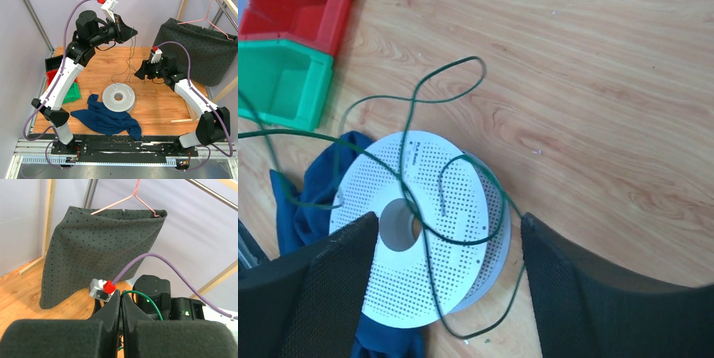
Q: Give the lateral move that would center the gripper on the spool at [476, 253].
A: Right: 1.9 cm.
